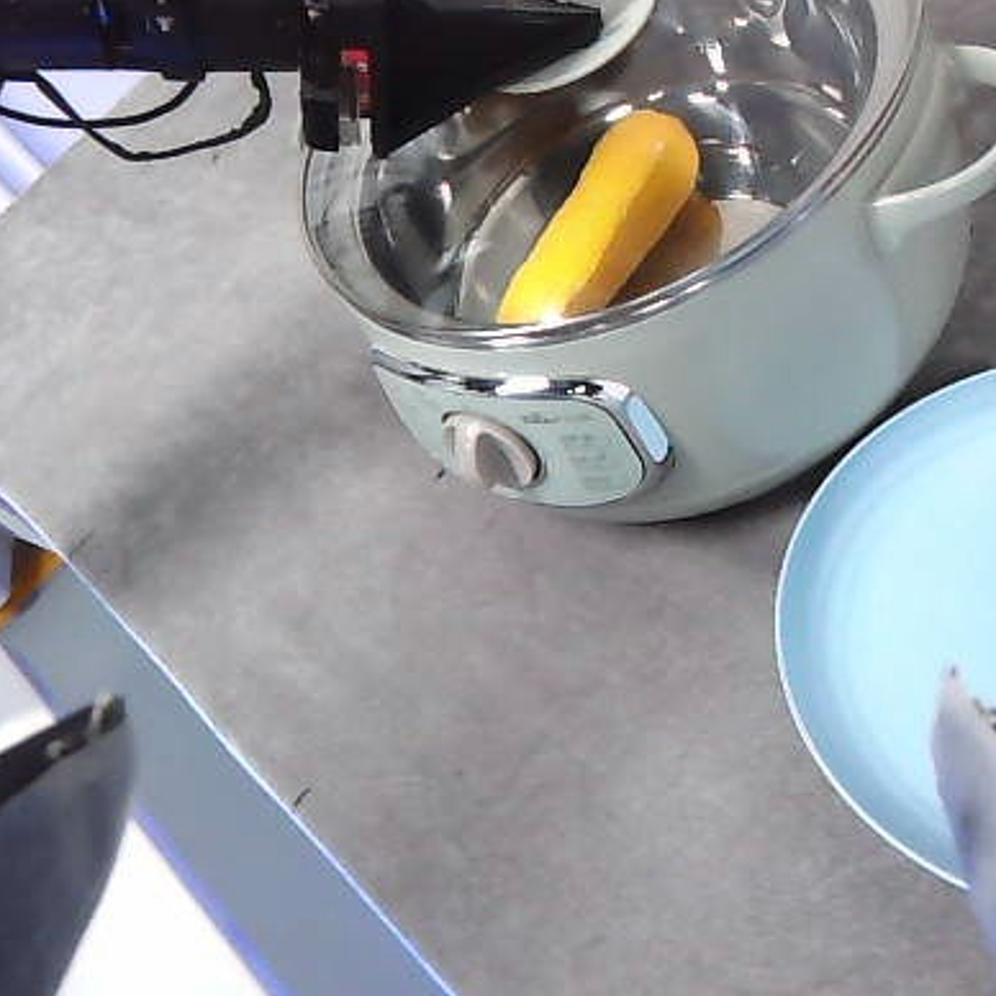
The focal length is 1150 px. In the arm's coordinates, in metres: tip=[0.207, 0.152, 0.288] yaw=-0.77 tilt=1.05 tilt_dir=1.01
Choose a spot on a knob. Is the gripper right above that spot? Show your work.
Knob: pixel (486, 455)
Spot straight below the gripper: below the image
Gap right in the image ≈ -0.082 m
Gap up in the image ≈ 0.198 m
Image right, in the arm's axes = (cos(yaw), sin(yaw)) = (cos(-0.77), sin(-0.77)) = (0.718, -0.696)
Image up, in the arm's axes = (-sin(yaw), cos(yaw)) = (0.696, 0.718)
Move = gap right × image right + gap up × image up = -0.082 × (0.718, -0.696) + 0.198 × (0.696, 0.718) = (0.079, 0.199) m
Target = tip + move = (0.207, 0.152) + (0.079, 0.199) = (0.286, 0.351) m
Length of the move = √(0.079² + 0.199²) = 0.214 m
Lined up (within 0.02 m)? 0.214 ≥ 0.02, so no
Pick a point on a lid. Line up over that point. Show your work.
Lid: pixel (776, 39)
Spot straight below the gripper: below the image
Gap right in the image ≈ 0.042 m
Gap up in the image ≈ 0.357 m
Image right, in the arm's axes = (cos(yaw), sin(yaw)) = (cos(-0.77), sin(-0.77)) = (0.718, -0.696)
Image up, in the arm's axes = (-sin(yaw), cos(yaw)) = (0.696, 0.718)
Move = gap right × image right + gap up × image up = 0.042 × (0.718, -0.696) + 0.357 × (0.696, 0.718) = (0.279, 0.227) m
Target = tip + move = (0.207, 0.152) + (0.279, 0.227) = (0.486, 0.379) m
Length of the move = √(0.279² + 0.227²) = 0.360 m
Already lined up (within 0.02 m)? 0.360 ≥ 0.02, so no
